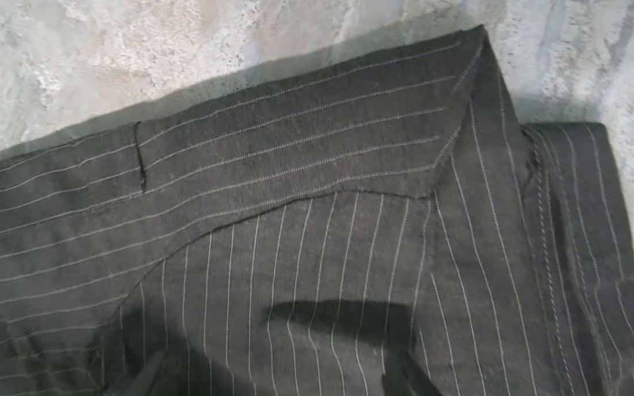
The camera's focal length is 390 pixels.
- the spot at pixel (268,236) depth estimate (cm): 20.1
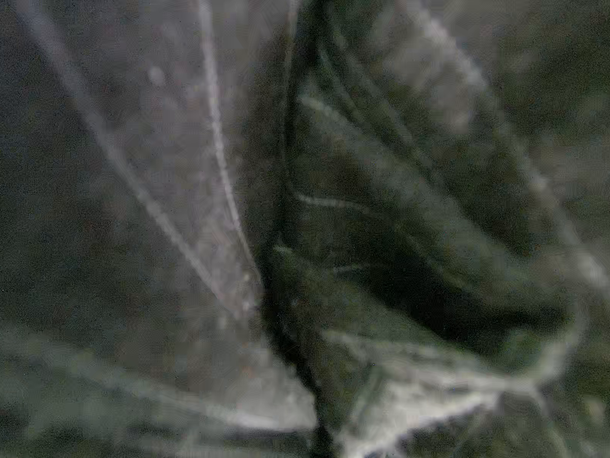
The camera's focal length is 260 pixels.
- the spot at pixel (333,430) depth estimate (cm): 8.3
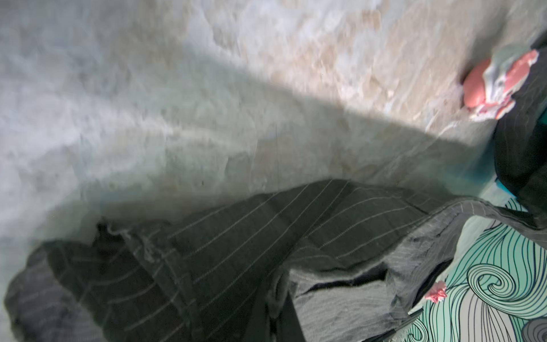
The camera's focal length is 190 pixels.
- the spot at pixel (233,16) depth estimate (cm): 9.2
